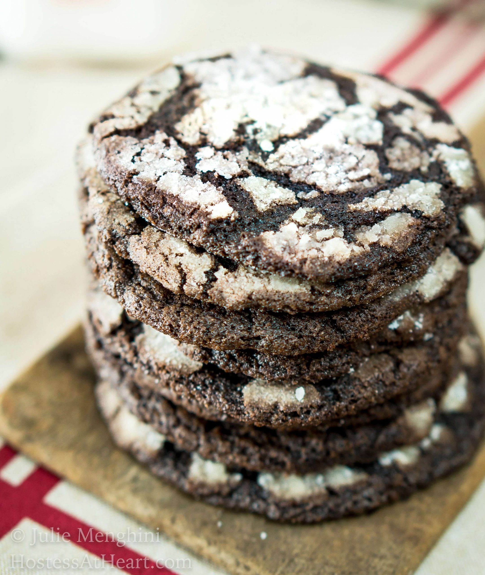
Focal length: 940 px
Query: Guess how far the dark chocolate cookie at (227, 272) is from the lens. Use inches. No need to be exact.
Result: The dark chocolate cookie at (227, 272) sits about 7 in away.
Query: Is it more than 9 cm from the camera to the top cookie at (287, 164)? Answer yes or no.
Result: Yes.
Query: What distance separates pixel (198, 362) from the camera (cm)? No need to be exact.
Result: It's roughly 19 cm from the lens.
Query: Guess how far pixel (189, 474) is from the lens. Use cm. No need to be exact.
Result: About 21 cm from the camera.
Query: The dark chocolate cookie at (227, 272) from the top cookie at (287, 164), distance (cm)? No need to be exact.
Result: Somewhere around 3 cm.
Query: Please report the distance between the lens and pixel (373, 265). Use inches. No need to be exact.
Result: It's 7 in away.
